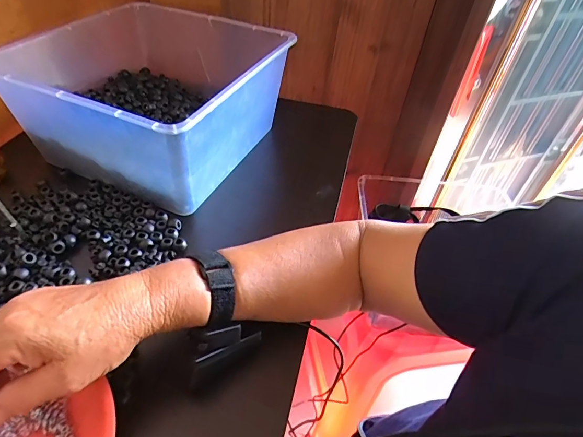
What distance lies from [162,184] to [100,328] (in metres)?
0.212

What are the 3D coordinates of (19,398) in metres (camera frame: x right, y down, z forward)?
(-0.175, 0.116, 0.237)

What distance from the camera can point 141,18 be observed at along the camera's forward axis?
59.6 centimetres

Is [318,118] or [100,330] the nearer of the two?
[100,330]

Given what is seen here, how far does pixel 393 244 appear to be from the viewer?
0.323 metres

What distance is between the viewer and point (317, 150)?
2.513 feet

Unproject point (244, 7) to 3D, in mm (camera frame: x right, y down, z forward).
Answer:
(-83, -368, 638)

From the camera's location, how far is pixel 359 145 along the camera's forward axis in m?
1.094

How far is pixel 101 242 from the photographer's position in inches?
16.07

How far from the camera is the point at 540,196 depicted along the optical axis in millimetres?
1018

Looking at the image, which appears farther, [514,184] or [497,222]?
[514,184]

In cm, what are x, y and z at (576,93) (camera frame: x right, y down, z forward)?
(58.7, -25.7, 78.7)

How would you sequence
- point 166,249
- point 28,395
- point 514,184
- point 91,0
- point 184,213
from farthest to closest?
point 514,184
point 91,0
point 184,213
point 166,249
point 28,395

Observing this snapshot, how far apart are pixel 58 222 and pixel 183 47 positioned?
373 mm

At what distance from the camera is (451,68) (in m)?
0.818

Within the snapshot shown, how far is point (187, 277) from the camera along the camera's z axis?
0.288 metres

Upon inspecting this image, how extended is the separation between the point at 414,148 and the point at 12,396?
1139mm

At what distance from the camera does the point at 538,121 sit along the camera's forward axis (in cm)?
81.3

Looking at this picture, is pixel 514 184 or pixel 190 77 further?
pixel 514 184

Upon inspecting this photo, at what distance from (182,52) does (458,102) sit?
69.6 cm

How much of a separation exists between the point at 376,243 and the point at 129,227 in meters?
0.279

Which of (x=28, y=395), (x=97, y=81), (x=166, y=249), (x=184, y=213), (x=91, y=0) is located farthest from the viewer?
(x=91, y=0)

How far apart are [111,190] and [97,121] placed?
12.0 cm
